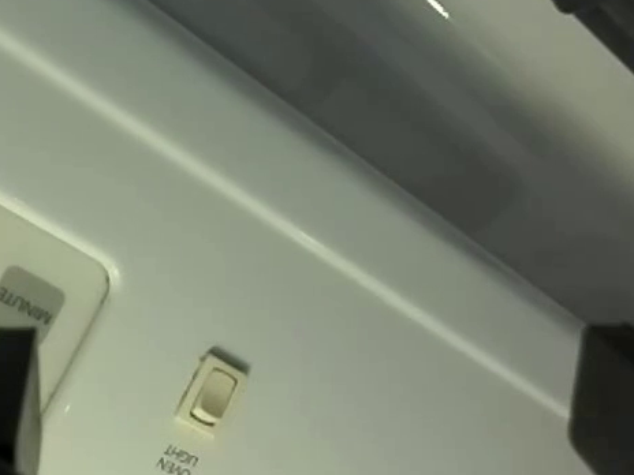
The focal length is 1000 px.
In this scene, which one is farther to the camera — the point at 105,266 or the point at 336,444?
the point at 336,444

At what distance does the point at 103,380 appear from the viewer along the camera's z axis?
0.26m

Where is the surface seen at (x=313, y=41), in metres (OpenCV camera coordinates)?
(-0.002, -0.076, 0.393)

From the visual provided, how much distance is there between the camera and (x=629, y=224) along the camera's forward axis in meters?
0.48

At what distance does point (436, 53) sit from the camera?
1.343ft

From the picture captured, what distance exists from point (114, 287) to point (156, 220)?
0.02 m

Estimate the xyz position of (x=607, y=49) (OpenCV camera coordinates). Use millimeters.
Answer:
(107, -72, 410)

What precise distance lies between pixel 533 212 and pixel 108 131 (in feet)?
0.84

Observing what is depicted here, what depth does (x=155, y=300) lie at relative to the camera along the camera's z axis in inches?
10.56

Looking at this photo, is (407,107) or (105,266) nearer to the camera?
(105,266)

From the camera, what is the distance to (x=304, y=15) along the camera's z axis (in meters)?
0.39

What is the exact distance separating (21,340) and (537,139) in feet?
1.10

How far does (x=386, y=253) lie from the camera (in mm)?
314

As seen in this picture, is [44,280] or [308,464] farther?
[308,464]

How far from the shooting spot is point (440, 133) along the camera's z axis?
43.1 cm

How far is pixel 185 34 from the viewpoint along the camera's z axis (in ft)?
0.89

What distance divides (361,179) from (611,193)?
200mm
